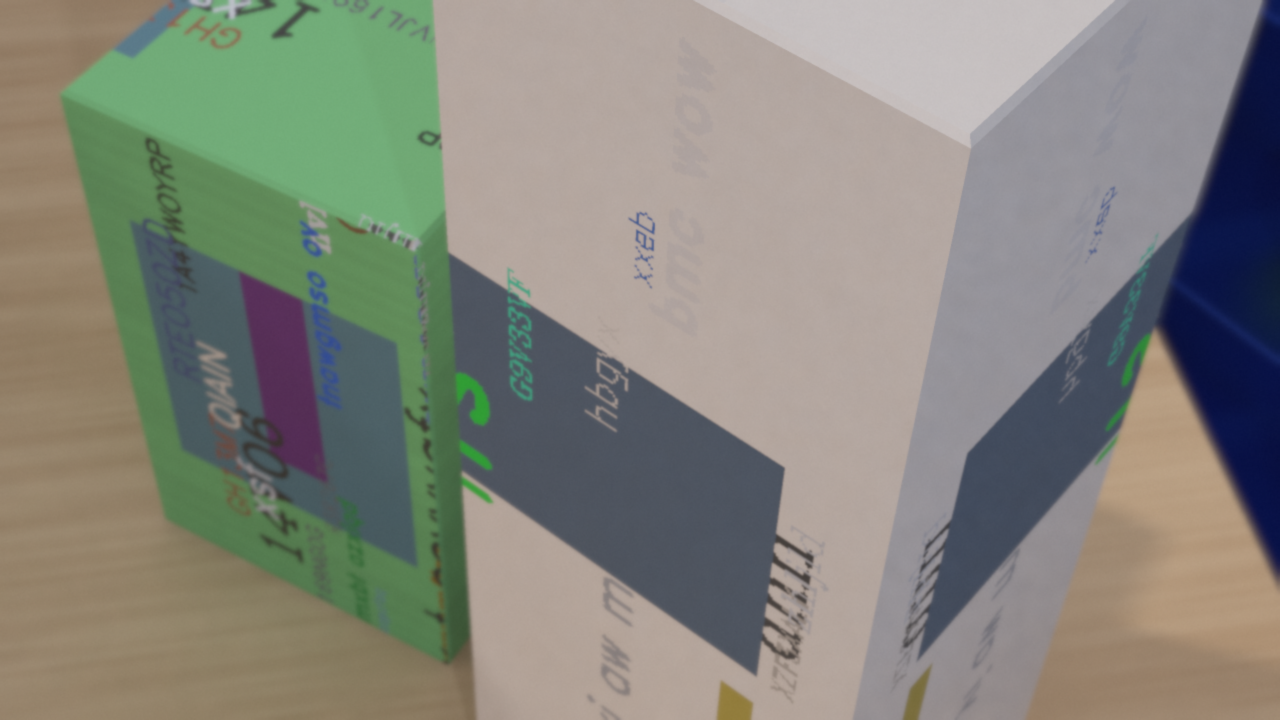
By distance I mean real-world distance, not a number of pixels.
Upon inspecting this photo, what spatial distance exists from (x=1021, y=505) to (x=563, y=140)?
3.54 inches

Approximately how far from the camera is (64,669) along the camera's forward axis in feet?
1.201

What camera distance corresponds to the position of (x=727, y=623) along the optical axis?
0.265 m

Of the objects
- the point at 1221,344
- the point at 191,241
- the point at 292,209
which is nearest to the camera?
the point at 292,209

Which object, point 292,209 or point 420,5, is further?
point 420,5

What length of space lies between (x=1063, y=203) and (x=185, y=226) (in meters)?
0.153

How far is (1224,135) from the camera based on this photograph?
149.5 cm

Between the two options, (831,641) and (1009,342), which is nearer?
(1009,342)

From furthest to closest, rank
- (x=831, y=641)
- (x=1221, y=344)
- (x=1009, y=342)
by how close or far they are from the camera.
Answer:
(x=1221, y=344) → (x=831, y=641) → (x=1009, y=342)

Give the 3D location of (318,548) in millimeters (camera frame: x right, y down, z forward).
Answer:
(-59, 35, 364)

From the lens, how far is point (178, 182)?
306 mm

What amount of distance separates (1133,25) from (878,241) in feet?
0.115

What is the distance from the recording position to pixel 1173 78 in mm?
225

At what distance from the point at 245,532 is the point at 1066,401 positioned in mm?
174

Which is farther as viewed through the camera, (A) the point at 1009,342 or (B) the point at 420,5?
(B) the point at 420,5

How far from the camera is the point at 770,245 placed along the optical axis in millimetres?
211

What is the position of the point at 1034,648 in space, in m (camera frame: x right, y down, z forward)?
(0.067, 0.049, 0.334)

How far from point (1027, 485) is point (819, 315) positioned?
70mm

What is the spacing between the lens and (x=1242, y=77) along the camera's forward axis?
1.468m

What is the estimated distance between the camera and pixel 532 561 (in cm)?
29.3

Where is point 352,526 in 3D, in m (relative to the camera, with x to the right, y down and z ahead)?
(-0.051, 0.030, 0.351)

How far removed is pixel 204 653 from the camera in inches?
14.54
